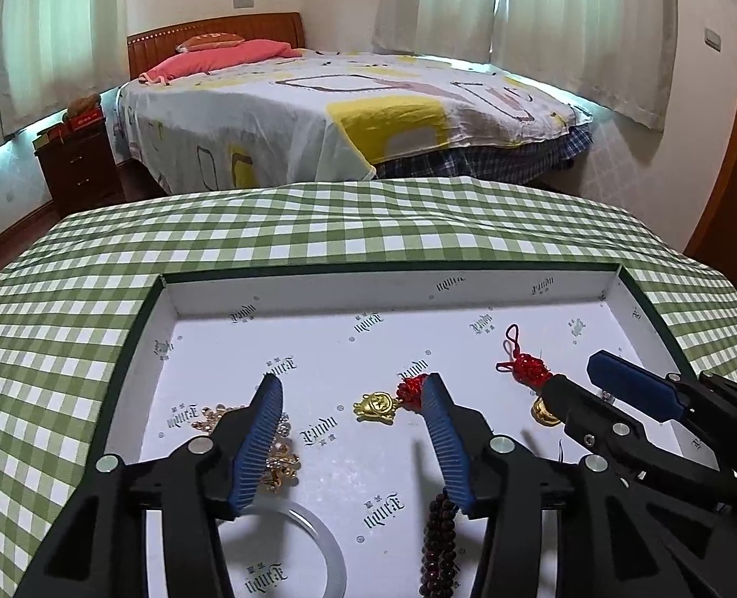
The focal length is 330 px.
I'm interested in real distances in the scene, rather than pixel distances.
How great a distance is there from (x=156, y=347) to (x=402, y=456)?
14.7cm

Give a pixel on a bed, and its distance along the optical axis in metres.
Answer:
(342, 109), 0.359 metres

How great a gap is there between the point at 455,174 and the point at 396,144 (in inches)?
5.67

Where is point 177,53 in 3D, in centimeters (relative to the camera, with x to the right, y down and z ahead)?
(-120.8, -159.3, 142.1)

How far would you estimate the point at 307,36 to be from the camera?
78.45 inches

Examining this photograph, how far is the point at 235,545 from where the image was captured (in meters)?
0.10

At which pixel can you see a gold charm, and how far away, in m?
(527, 369), 0.169 m

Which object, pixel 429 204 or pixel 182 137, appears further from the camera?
pixel 182 137

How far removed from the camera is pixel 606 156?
1153 mm

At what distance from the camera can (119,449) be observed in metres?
0.11

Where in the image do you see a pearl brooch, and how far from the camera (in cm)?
(281, 455), 13.5 cm

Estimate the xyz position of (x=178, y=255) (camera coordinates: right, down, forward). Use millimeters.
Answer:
(-156, -36, 240)

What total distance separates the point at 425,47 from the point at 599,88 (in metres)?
0.94

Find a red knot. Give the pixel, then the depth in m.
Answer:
(411, 392), 0.159 m

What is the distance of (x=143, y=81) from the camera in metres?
1.25

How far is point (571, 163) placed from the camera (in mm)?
1292

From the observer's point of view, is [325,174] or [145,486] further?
[325,174]

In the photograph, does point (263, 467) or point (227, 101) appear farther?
point (227, 101)

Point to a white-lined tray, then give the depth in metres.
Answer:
(385, 297), 0.200 metres

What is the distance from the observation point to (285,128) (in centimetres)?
39.4

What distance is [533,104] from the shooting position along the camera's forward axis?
2.965ft

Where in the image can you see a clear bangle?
[294,570]

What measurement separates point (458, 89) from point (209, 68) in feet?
4.66
